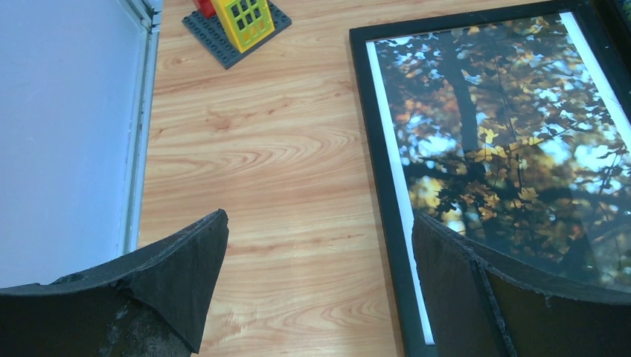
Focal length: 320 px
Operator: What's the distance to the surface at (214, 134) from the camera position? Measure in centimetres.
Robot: 44.4 cm or so.
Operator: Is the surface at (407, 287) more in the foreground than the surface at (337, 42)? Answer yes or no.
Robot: Yes.
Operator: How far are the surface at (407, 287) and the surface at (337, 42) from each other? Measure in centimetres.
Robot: roughly 35.8 cm
